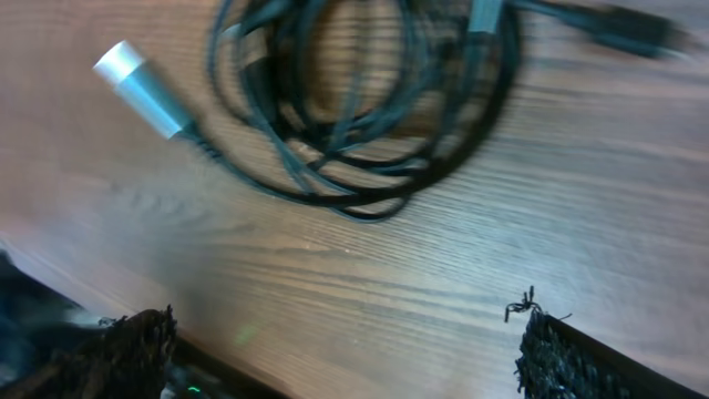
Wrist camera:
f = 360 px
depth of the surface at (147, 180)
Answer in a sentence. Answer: The surface at (147, 180) has a depth from the camera of 12.5 inches.
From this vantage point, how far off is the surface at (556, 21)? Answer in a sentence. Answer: Relative to the camera, the surface at (556, 21) sits at a depth of 5.3 inches.
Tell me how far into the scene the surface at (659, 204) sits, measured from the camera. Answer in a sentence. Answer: The distance between the camera and the surface at (659, 204) comes out to 5.7 inches.
